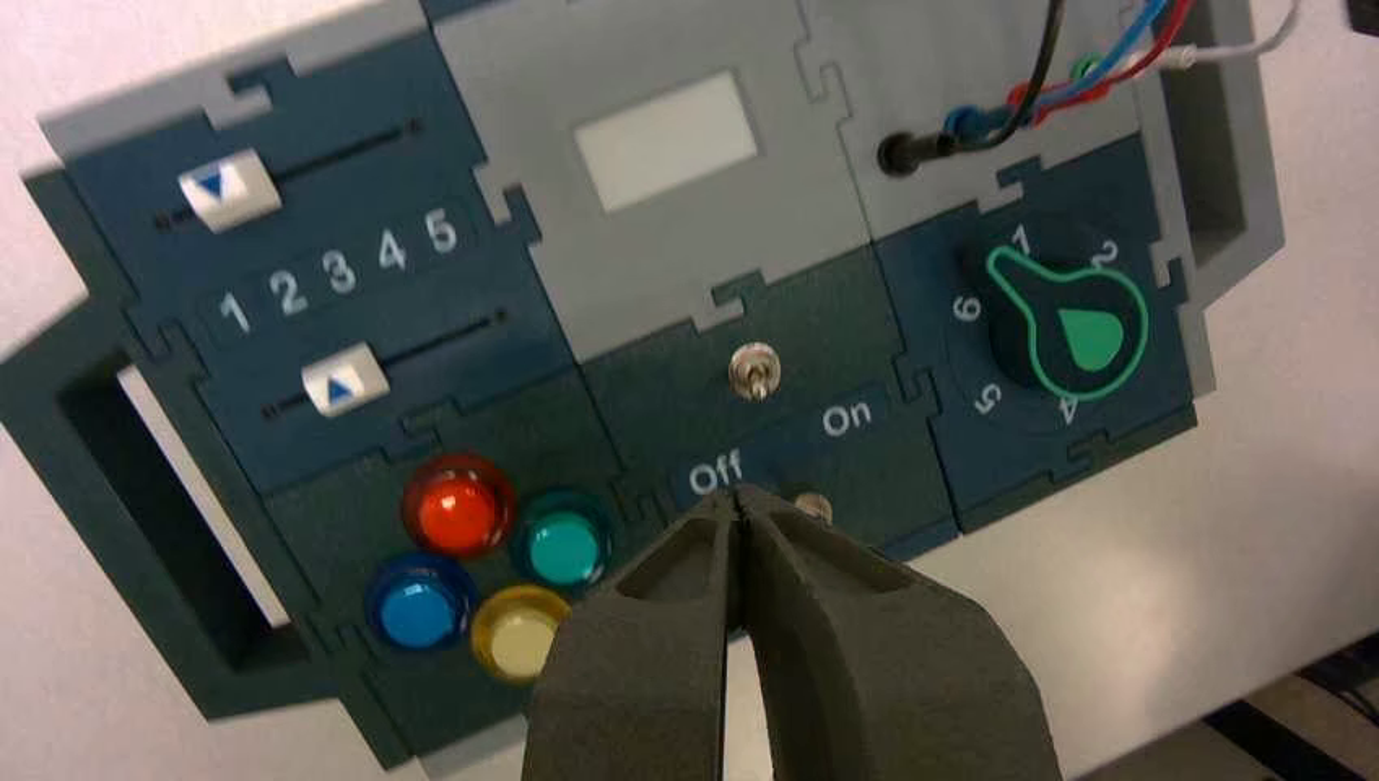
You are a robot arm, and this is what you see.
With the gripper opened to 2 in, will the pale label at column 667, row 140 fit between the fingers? yes
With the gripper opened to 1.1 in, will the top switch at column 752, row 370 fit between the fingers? yes
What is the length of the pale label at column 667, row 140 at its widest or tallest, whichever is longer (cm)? approx. 4.9 cm
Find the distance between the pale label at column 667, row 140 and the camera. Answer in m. approx. 0.204 m
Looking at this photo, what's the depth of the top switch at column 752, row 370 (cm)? approx. 22.1 cm
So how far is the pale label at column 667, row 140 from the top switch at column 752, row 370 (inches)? approx. 2.9 in
